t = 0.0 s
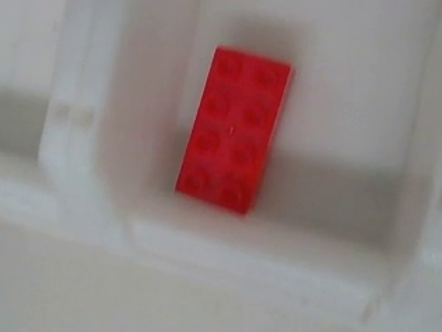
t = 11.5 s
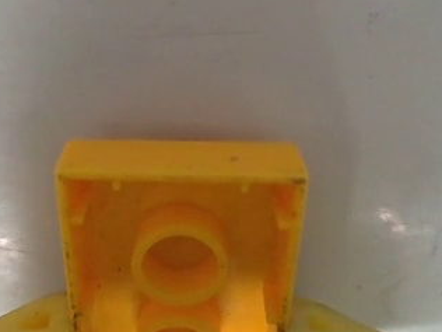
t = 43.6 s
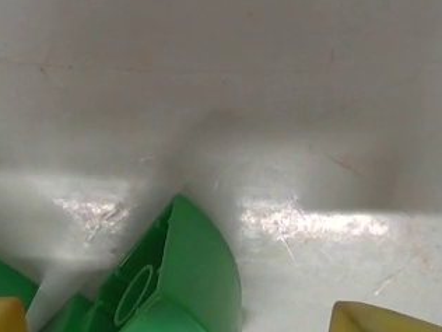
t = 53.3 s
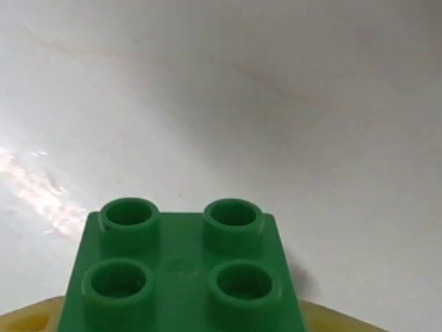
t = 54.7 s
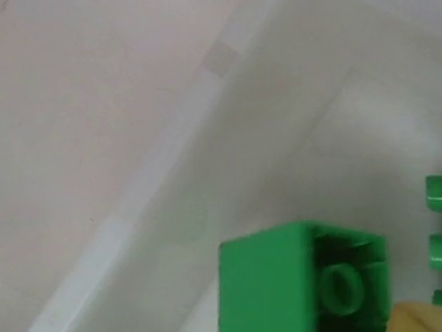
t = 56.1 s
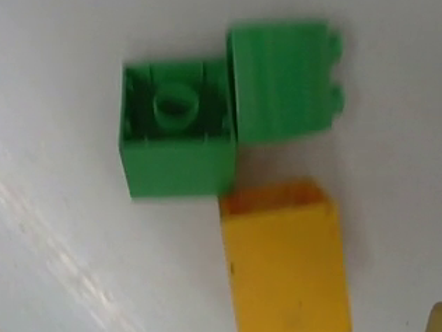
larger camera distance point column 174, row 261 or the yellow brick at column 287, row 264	Point column 174, row 261.
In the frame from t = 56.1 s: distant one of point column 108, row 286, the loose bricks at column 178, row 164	Point column 108, row 286.
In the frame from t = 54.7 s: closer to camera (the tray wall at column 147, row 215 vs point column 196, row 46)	The tray wall at column 147, row 215.
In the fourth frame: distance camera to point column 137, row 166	149 millimeters.
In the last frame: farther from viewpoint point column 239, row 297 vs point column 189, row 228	Point column 189, row 228.
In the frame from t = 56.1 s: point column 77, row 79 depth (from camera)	172 millimeters.
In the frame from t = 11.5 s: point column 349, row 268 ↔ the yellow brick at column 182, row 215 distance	34 millimeters.
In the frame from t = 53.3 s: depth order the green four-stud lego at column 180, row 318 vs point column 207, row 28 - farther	Point column 207, row 28.
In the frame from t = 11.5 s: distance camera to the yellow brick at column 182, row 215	74 millimeters.
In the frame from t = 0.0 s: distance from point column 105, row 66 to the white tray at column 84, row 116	18 millimeters.
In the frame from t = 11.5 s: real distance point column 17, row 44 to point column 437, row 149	63 millimeters.
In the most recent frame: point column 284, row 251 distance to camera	154 millimeters.
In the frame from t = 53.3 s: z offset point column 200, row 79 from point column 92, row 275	69 millimeters.
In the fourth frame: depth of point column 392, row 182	155 millimeters.
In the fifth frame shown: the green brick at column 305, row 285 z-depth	153 millimeters.
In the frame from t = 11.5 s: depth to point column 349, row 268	94 millimeters.
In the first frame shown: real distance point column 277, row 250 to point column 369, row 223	49 millimeters.
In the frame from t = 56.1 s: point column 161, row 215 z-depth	183 millimeters.
